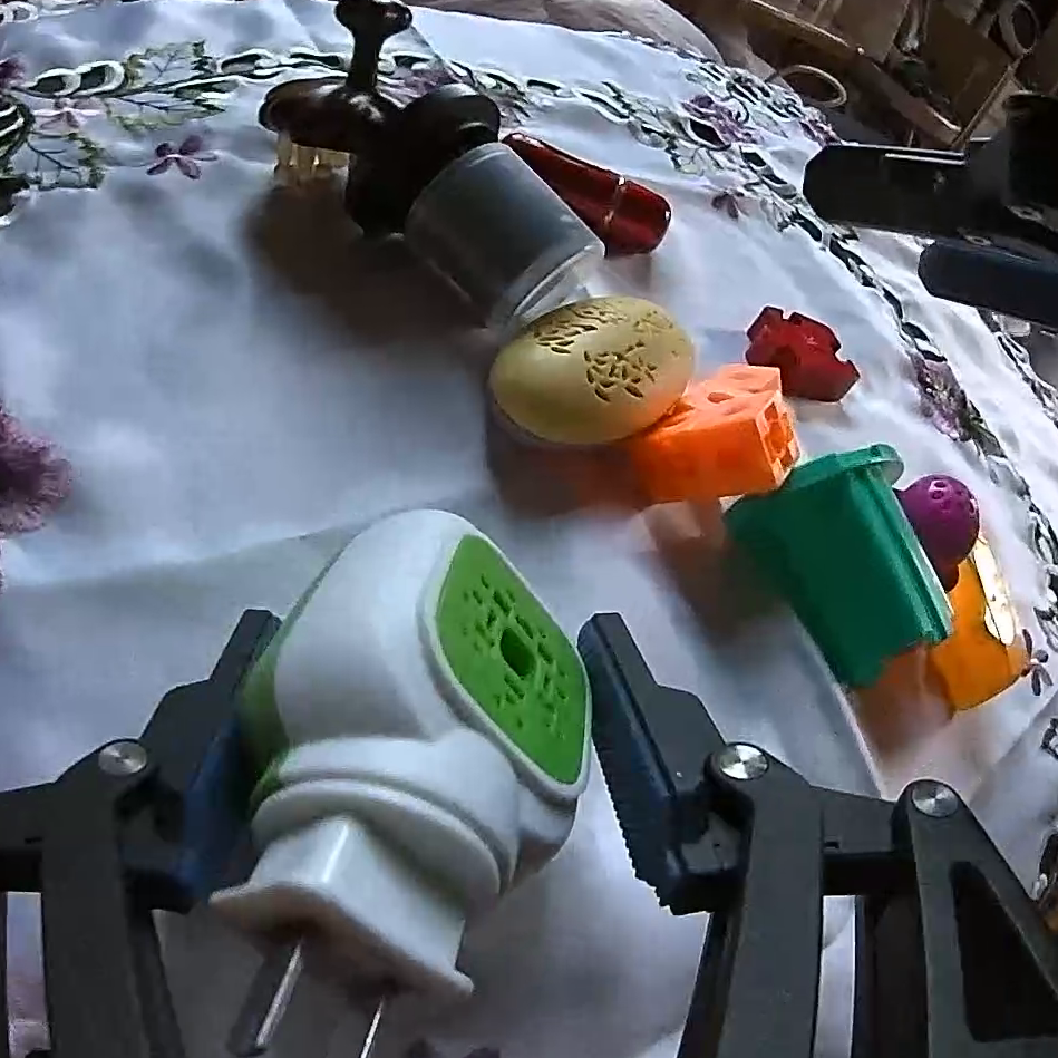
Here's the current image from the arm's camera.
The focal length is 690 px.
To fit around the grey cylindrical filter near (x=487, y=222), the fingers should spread 47 millimetres.
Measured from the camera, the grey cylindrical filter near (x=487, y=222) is 178 millimetres away.
